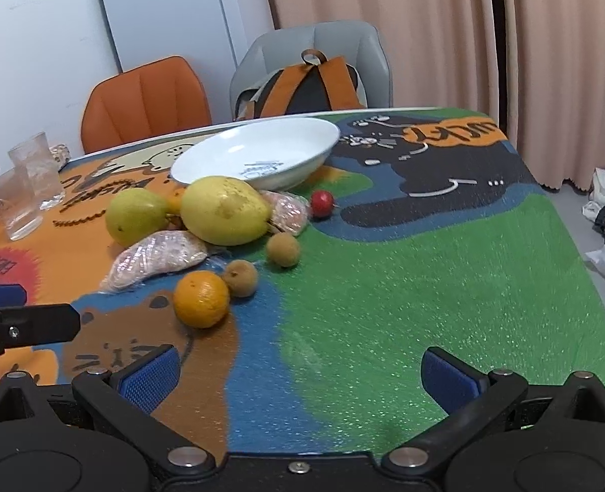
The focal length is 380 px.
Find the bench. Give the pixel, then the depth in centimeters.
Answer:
(438,288), 24.9 centimeters

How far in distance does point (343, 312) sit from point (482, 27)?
1620mm

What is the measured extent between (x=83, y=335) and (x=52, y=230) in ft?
0.94

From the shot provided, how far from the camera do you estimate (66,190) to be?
0.62 meters

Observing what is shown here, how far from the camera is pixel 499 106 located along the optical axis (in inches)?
59.04

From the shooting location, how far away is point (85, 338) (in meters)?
0.27

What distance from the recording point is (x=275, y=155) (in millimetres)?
482

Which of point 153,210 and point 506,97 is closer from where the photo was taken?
point 153,210

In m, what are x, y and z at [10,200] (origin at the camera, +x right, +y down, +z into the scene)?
(-0.448, -0.074, 0.448)

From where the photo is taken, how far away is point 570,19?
1119mm

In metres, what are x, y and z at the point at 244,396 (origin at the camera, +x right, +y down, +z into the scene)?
(-0.034, 0.088, 0.206)

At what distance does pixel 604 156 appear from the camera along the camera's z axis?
1447 millimetres

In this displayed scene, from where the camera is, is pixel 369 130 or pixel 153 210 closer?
pixel 153 210

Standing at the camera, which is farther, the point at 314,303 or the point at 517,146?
the point at 517,146

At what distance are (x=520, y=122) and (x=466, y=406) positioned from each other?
184.1 centimetres

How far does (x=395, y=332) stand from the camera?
0.23 meters

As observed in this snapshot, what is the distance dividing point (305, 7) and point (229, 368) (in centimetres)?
167.9

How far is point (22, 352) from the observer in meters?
0.26
